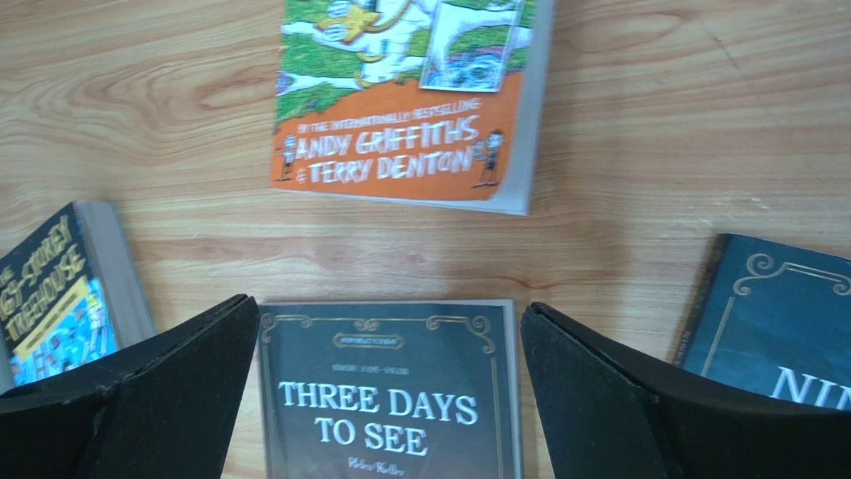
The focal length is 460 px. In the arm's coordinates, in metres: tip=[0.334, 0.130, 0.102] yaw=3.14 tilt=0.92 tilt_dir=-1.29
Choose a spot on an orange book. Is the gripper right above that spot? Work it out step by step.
Orange book: at (411, 76)
Spot straight below the gripper: (451, 286)
Error right in the picture: about -0.007 m
Error up in the picture: about 0.094 m
Picture right, in the arm's axes = (cos(yaw), sin(yaw)) = (cos(3.14), sin(3.14)) = (-1.000, 0.002)
Picture up, in the arm's axes = (-sin(yaw), cos(yaw)) = (-0.002, -1.000)
Move = error right * picture right + error up * picture up = -0.007 * (-1.000, 0.002) + 0.094 * (-0.002, -1.000) = (0.007, -0.094) m
New position = tip + move = (0.334, 0.130) + (0.007, -0.094) = (0.341, 0.036) m
Distance to move = sqrt(0.007^2 + (-0.094)^2) = 0.094 m
Lined up (within 0.02 m)? 0.094 >= 0.02, so no
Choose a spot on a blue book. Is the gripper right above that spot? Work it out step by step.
Blue book: at (767, 334)
Spot straight below the gripper: (451, 286)
Error right in the picture: about 0.127 m
Error up in the picture: about -0.016 m
Picture right, in the arm's axes = (cos(yaw), sin(yaw)) = (cos(3.14), sin(3.14)) = (-1.000, 0.002)
Picture up, in the arm's axes = (-sin(yaw), cos(yaw)) = (-0.002, -1.000)
Move = error right * picture right + error up * picture up = 0.127 * (-1.000, 0.002) + (-0.016) * (-0.002, -1.000) = (-0.127, 0.016) m
New position = tip + move = (0.334, 0.130) + (-0.127, 0.016) = (0.207, 0.146) m
Distance to move = sqrt((-0.127)^2 + 0.016^2) = 0.128 m
Lined up (within 0.02 m)? 0.128 >= 0.02, so no
